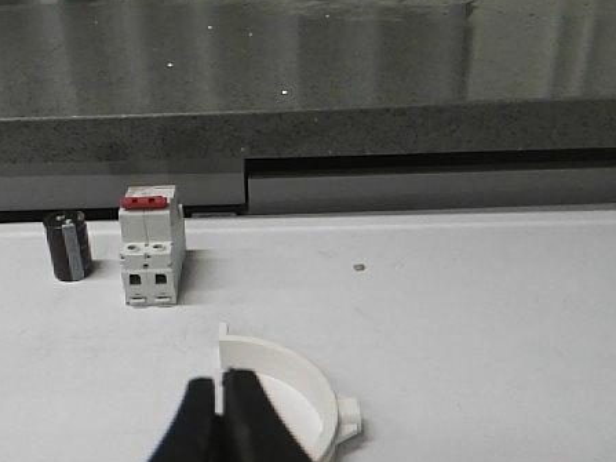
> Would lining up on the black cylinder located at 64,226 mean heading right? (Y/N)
N
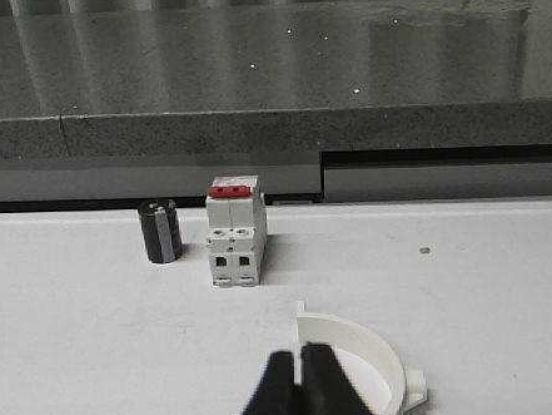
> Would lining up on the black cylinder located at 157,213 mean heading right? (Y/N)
N
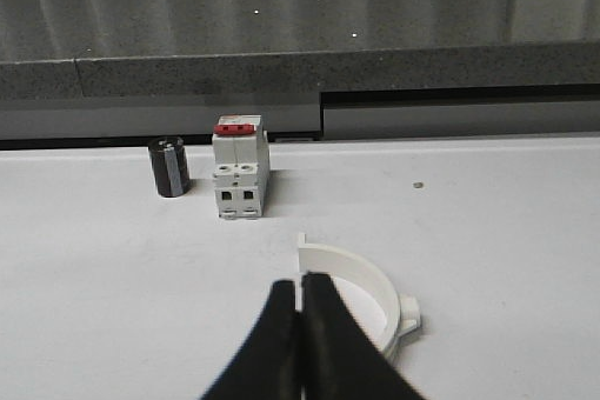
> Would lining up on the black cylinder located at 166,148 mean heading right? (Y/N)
N
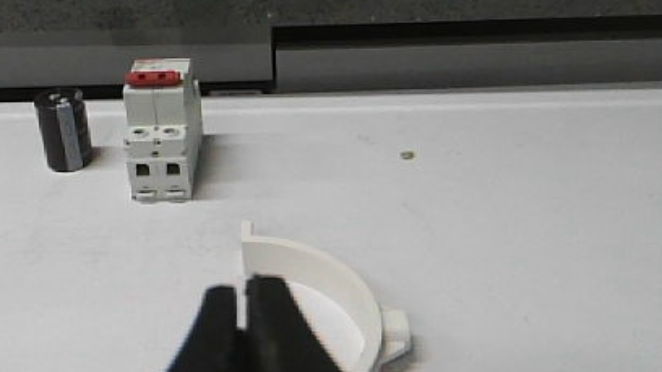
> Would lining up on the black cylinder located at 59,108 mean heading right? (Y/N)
N
